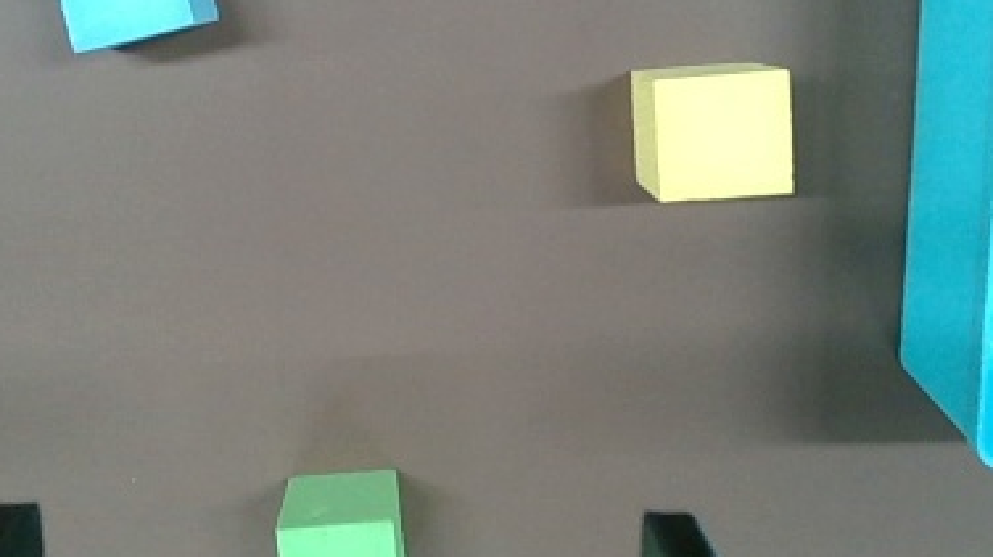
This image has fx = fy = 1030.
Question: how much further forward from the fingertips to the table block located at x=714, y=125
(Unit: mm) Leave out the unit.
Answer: 319

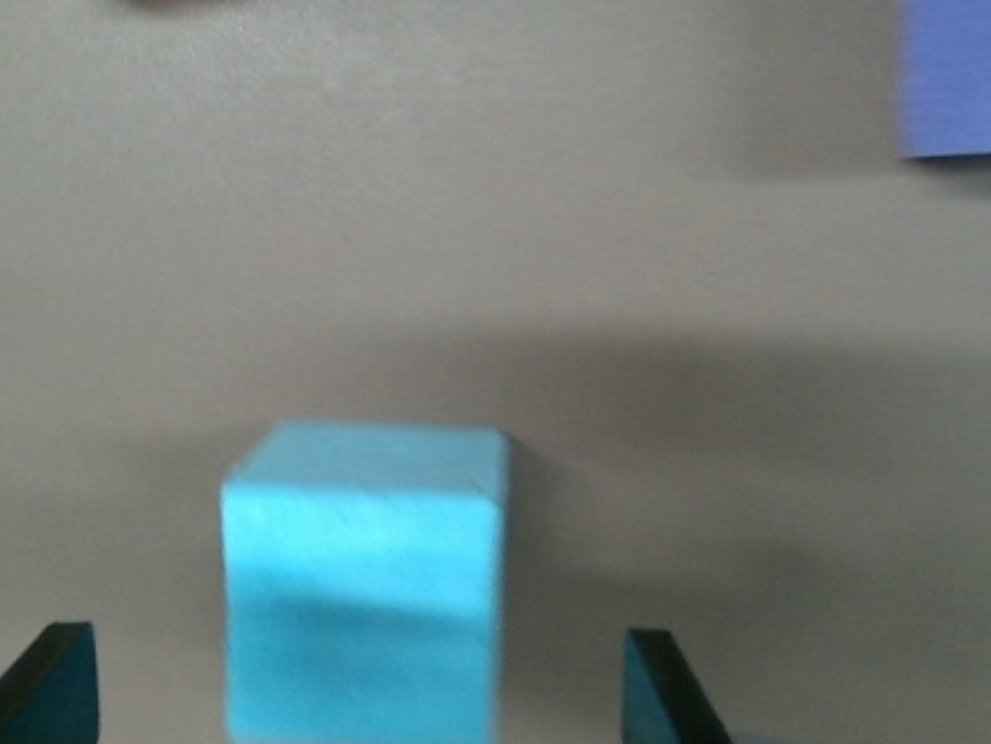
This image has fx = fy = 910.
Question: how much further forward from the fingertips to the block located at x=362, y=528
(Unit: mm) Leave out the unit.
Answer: 32

